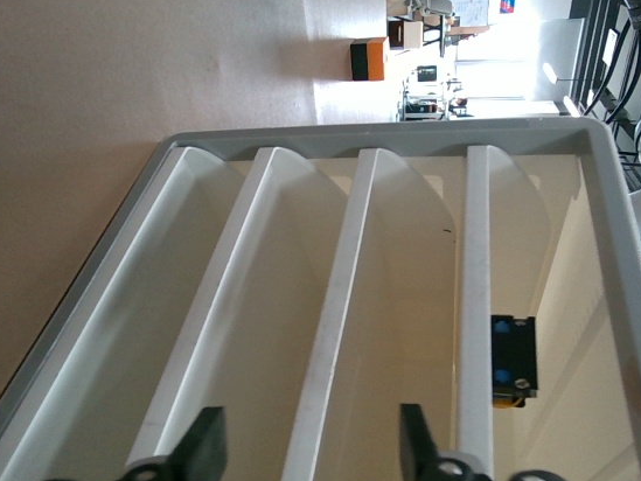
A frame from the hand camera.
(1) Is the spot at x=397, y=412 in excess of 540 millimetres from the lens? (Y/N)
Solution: N
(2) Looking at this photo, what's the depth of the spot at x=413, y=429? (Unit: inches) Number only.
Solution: 5.3
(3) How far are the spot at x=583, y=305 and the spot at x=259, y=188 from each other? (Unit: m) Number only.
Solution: 0.205
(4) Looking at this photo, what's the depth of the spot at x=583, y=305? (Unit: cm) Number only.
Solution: 25.2
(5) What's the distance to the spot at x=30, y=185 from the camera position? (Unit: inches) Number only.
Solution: 9.2
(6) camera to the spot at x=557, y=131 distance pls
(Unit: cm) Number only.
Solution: 26.2
